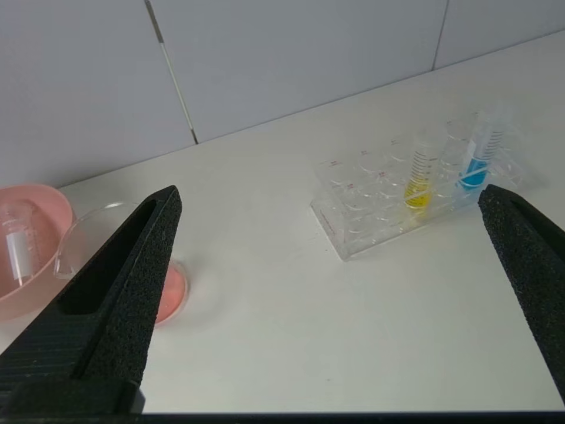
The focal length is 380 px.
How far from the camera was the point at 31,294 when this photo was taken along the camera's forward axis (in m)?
0.356

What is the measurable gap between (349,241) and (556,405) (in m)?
0.229

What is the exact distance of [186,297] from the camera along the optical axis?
405mm

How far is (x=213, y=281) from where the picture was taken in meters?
0.414

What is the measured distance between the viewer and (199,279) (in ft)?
1.368

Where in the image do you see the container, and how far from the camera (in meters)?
[97, 226], 0.356 meters

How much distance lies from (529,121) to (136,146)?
1.795ft

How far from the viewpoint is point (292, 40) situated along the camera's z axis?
0.486m

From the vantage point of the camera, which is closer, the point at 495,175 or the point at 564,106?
the point at 495,175

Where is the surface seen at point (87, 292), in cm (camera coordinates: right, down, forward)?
(-4.0, 1.7, 8.1)

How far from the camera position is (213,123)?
537 millimetres

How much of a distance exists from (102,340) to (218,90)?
46.9cm

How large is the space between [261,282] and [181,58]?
278 millimetres

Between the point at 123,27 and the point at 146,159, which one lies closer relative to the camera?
the point at 123,27

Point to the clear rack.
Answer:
(365, 218)

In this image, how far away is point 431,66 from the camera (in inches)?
23.62

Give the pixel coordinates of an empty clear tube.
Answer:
[18, 247]

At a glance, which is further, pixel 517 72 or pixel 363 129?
pixel 517 72

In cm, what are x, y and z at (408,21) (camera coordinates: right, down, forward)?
(17.9, -27.0, 52.4)

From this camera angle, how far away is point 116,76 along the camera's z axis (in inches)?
17.40
